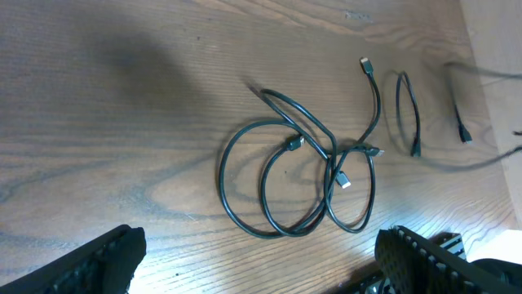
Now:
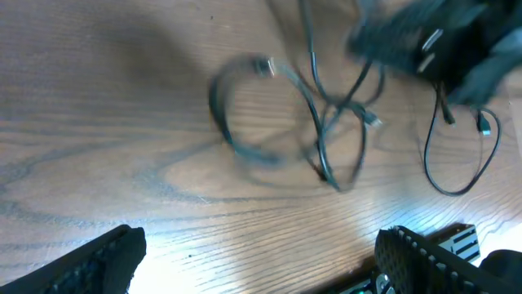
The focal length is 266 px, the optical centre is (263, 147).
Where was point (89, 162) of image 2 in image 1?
[74, 182]
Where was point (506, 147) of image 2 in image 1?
[487, 156]
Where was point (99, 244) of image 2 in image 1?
on the gripper
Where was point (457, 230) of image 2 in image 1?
[444, 239]
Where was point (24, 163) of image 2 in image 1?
[6, 186]
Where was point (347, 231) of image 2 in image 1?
[334, 244]
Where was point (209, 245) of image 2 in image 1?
[196, 263]
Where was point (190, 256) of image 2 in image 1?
[177, 274]
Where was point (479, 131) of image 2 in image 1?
[463, 141]
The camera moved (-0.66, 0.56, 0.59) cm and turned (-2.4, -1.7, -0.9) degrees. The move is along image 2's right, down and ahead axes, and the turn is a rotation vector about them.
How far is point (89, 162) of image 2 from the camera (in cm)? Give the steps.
In image 1: (74, 182)
Lens distortion: small
With the camera's turn undone = (74, 182) rotated by (2.4, 1.7, 0.9) degrees = (86, 167)
Shift in y = 167 - 162 = 5 px, too small to triangulate
Depth ≈ 22.8 cm
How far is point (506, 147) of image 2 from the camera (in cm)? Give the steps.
In image 1: (487, 156)
Lens distortion: small
With the camera's turn undone = (487, 156) rotated by (2.4, 1.7, 0.9) degrees = (501, 149)
Shift in x = 501 - 506 = -5 px, too small to triangulate
Depth ≈ 65.7 cm
